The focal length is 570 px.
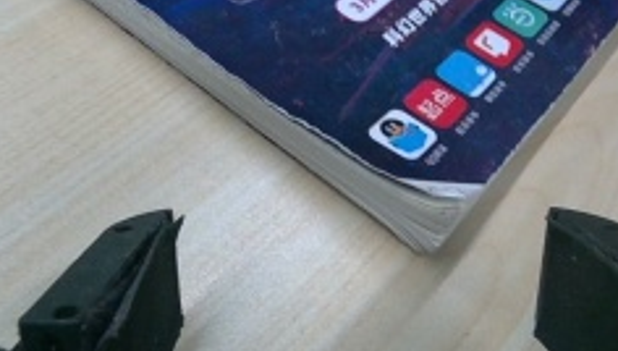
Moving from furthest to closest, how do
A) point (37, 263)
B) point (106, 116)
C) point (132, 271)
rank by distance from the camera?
point (106, 116)
point (37, 263)
point (132, 271)

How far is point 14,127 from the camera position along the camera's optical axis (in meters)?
0.13

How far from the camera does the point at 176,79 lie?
0.481 feet

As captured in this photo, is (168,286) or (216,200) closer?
(168,286)

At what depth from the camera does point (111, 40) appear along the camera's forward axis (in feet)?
0.50

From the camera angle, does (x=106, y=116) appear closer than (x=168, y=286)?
No

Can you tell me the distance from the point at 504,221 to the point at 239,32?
3.11 inches

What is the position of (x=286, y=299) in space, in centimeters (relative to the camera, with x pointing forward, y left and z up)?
(11.8, 0.5, -2.6)

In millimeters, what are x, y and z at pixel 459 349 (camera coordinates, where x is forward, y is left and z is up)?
(116, -31, -36)

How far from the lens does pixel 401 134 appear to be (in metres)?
0.13

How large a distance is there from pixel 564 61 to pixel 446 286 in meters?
0.07

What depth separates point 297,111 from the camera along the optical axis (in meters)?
0.13

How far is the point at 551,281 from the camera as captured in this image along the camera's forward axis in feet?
0.29

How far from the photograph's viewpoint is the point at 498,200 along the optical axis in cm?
13.7

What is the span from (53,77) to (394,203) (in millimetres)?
90

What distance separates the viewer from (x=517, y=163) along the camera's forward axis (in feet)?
0.47

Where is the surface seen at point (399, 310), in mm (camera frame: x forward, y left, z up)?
(119, -19, -29)

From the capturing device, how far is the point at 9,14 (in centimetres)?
15.3

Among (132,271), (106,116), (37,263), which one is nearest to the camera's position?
(132,271)

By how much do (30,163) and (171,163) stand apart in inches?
1.24

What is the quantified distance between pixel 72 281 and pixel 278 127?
0.231ft

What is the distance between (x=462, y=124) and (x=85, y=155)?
88 mm
